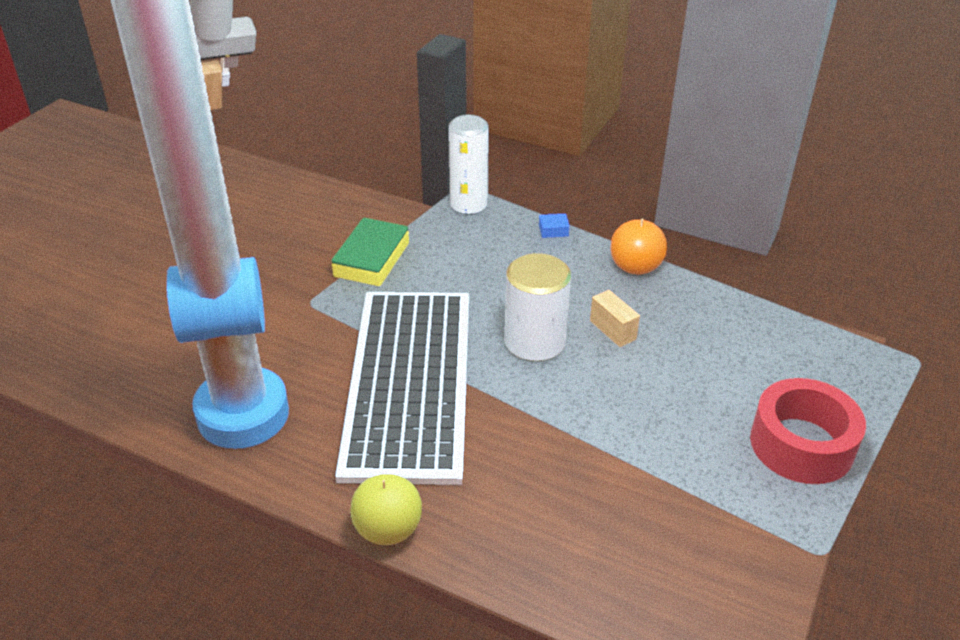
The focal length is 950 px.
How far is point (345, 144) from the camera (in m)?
2.991
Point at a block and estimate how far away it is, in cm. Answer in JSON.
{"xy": [213, 83], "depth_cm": 113.6}
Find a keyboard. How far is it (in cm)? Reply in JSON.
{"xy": [408, 390], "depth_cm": 107.1}
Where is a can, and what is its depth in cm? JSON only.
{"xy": [468, 164], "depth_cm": 130.3}
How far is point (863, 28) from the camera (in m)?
3.672
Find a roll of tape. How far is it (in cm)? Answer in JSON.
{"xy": [814, 410], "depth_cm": 104.3}
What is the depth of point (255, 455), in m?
1.016
